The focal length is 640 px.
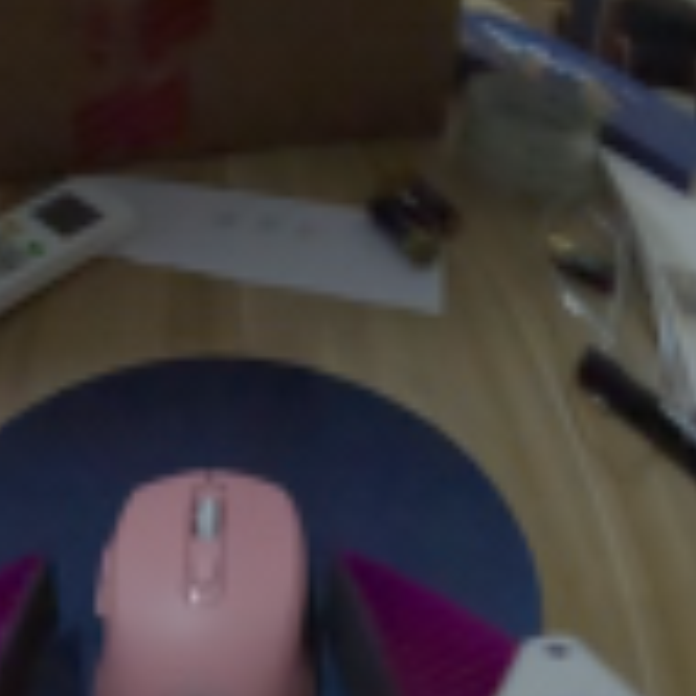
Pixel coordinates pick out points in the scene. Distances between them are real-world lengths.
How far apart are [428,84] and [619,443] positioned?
0.26 meters

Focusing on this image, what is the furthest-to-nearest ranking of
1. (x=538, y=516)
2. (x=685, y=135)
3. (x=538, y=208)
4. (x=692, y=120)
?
1. (x=692, y=120)
2. (x=685, y=135)
3. (x=538, y=208)
4. (x=538, y=516)

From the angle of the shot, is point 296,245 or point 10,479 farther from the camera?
point 296,245

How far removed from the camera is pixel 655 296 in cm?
31.9

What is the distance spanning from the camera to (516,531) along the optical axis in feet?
0.75

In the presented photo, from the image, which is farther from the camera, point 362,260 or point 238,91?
point 238,91

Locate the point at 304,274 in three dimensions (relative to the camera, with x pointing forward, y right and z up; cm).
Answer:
(32.0, -2.1, 3.7)

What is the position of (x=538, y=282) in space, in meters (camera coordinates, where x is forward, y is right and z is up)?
(0.336, 0.105, 0.034)

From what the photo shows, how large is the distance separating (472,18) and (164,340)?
49.5cm

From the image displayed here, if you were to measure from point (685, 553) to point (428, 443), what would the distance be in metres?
0.13

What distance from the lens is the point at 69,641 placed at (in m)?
0.18

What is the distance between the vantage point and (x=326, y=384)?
26.7 cm

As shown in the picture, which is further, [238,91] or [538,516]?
[238,91]

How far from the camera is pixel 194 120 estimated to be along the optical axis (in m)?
0.37

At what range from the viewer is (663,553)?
232mm

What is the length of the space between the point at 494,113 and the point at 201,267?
0.673 ft

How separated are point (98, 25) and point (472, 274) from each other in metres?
0.24

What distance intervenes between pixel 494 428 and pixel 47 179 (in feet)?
0.98

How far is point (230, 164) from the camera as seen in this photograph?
38.6cm

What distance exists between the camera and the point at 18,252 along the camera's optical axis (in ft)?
0.94

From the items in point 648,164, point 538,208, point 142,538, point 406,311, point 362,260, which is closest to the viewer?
point 142,538

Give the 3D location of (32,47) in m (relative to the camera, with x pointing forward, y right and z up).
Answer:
(0.295, -0.166, 0.168)

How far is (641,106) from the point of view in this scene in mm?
484
